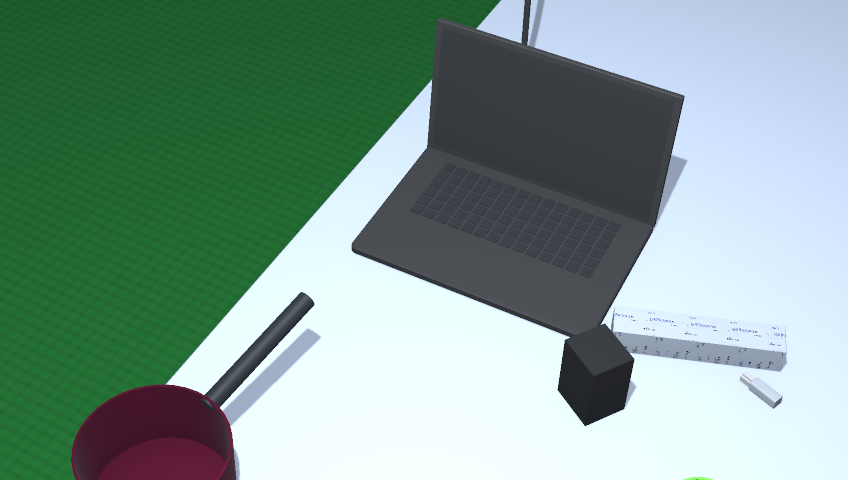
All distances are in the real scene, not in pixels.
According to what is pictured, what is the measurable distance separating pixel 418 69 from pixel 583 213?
1606 mm

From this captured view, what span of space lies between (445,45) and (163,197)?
137.7cm

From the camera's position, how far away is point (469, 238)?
175.8cm

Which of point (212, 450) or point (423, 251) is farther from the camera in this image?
point (423, 251)

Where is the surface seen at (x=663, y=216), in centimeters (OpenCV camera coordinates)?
(32.7, -3.2, 181.2)

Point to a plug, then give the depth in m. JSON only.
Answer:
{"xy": [762, 390], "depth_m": 1.585}

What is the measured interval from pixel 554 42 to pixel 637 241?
0.46 meters

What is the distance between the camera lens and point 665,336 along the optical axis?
161.0 cm

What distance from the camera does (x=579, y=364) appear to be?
151.6 centimetres

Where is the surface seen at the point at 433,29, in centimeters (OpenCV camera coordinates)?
(2.5, -54.9, 345.4)

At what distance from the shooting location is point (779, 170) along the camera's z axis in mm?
1883

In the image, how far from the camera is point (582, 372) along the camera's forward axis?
151.6cm

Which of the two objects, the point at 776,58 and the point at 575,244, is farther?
the point at 776,58

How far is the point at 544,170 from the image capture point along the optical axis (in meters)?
1.81

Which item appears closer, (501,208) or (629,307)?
(629,307)

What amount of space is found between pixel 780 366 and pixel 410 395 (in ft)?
1.49

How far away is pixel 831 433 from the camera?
155.9 centimetres

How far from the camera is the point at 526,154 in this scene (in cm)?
181.1
